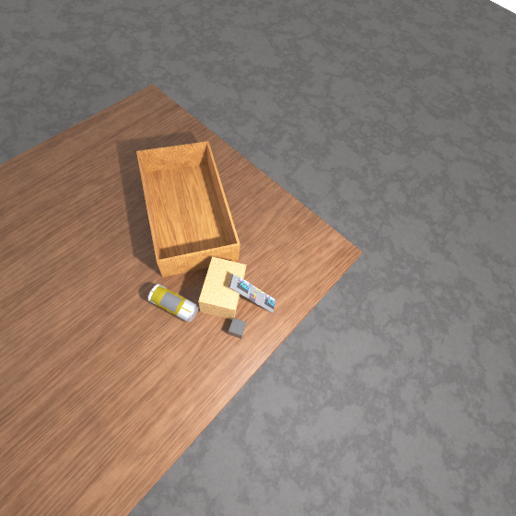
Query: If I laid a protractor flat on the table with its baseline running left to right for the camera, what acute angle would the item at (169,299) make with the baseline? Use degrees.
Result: Approx. 27 deg.
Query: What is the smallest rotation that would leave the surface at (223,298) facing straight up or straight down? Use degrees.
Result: Approx. 0 deg.
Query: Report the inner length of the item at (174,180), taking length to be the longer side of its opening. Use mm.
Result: Approx. 382 mm.
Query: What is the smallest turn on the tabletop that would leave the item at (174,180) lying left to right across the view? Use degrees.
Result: Approx. 74 deg.
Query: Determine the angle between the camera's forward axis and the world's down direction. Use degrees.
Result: Approx. 27 deg.
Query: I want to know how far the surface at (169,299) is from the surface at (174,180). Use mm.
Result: Approx. 441 mm.
